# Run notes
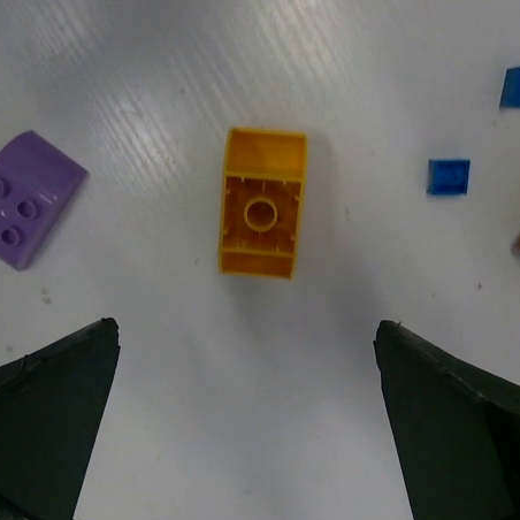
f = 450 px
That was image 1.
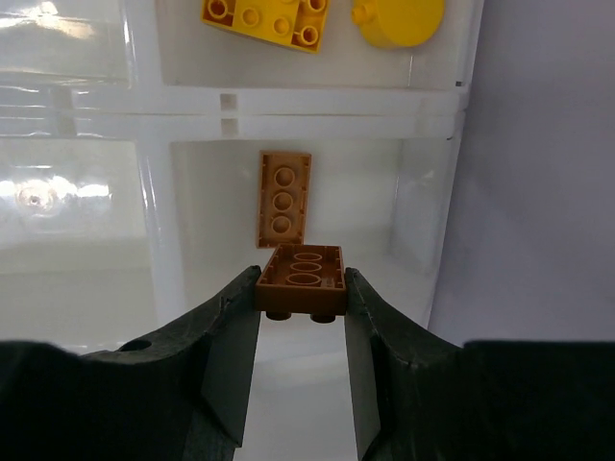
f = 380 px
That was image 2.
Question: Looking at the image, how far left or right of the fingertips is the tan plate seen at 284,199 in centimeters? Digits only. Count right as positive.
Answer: -1.6

